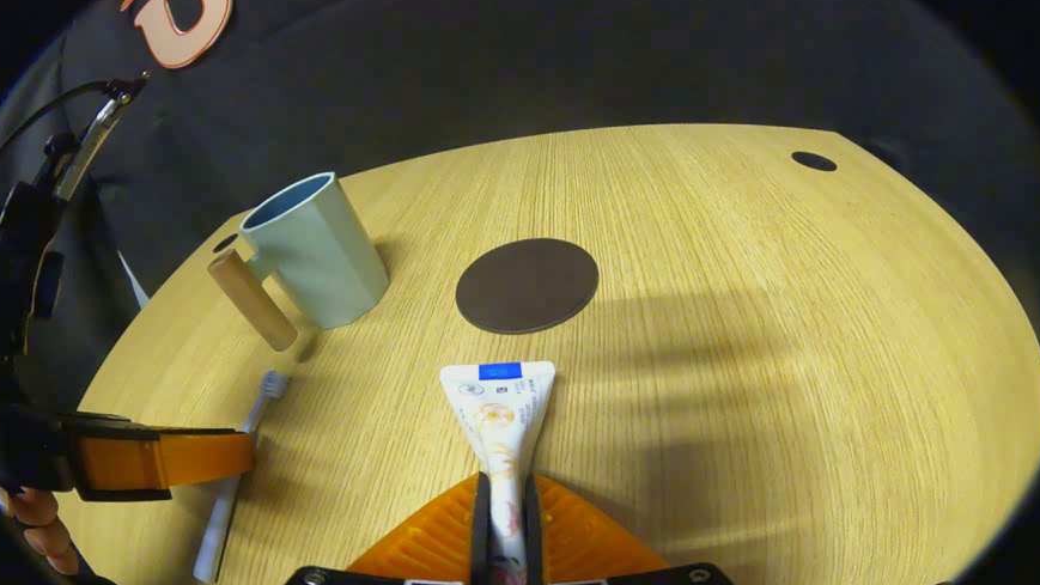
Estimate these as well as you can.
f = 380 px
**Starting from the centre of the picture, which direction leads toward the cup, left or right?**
left

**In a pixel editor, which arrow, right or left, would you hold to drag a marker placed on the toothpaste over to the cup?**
left

